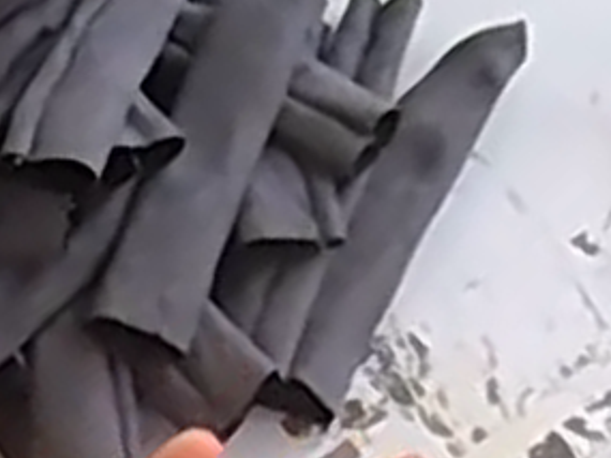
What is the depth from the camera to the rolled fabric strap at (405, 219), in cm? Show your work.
Opposite edges: (490, 26), (285, 412)
True span parallel to the image plane ~ 16.0 cm
Span in pixels = sqrt((490 - 285)**2 + (412 - 26)**2) = 437 px
Focal length ~ 1610 px
Depth = focal length * true span / span in pixels = 1610 * 16.0 / 437 = 58.9 cm
